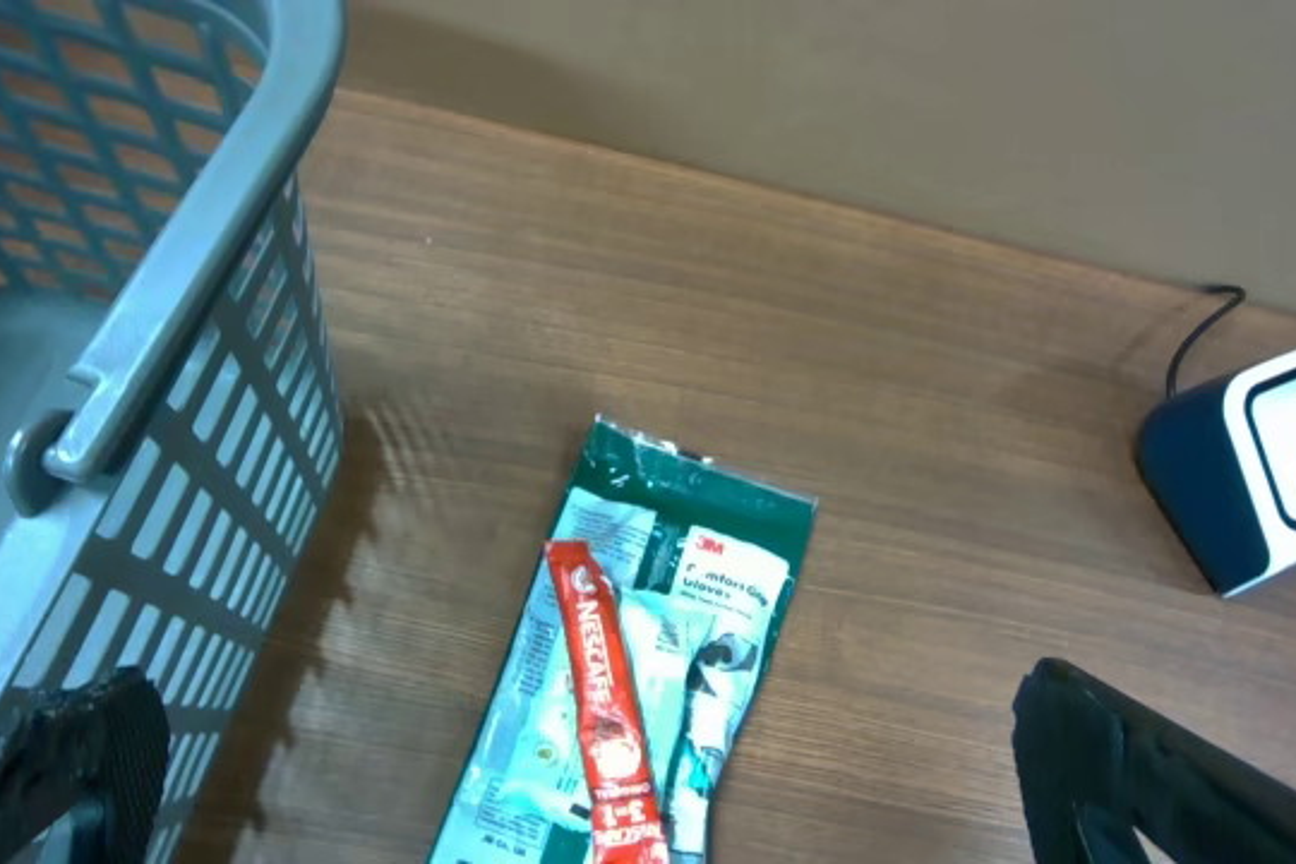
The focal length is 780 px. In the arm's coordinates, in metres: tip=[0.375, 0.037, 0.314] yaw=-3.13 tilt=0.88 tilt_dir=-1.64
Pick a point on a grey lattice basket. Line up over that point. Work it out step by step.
Grey lattice basket: pixel (92, 406)
Where the gripper would land: (545, 760)
Gap right in the picture ≈ -0.095 m
Gap up in the picture ≈ 0.058 m
Picture right, in the arm's axes = (cos(yaw), sin(yaw)) = (cos(-3.13), sin(-3.13)) = (-1.000, -0.012)
Picture up, in the arm's axes = (-sin(yaw), cos(yaw)) = (0.012, -1.000)
Move = gap right * picture right + gap up * picture up = -0.095 * (-1.000, -0.012) + 0.058 * (0.012, -1.000) = (0.096, -0.057) m
New position = tip + move = (0.375, 0.037) + (0.096, -0.057) = (0.471, -0.020) m
Length of the move = sqrt(0.096^2 + (-0.057)^2) = 0.112 m
Lined up before the move (within 0.02 m)? 0.112 >= 0.02, so no
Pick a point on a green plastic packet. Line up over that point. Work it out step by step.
Green plastic packet: pixel (694, 531)
Where the gripper would land: (545, 760)
Gap right in the picture ≈ 0.079 m
Gap up in the picture ≈ 0.119 m
Picture right, in the arm's axes = (cos(yaw), sin(yaw)) = (cos(-3.13), sin(-3.13)) = (-1.000, -0.012)
Picture up, in the arm's axes = (-sin(yaw), cos(yaw)) = (0.012, -1.000)
Move = gap right * picture right + gap up * picture up = 0.079 * (-1.000, -0.012) + 0.119 * (0.012, -1.000) = (-0.078, -0.120) m
New position = tip + move = (0.375, 0.037) + (-0.078, -0.120) = (0.297, -0.083) m
Length of the move = sqrt((-0.078)^2 + (-0.120)^2) = 0.143 m
Lined up before the move (within 0.02 m)? 0.143 >= 0.02, so no
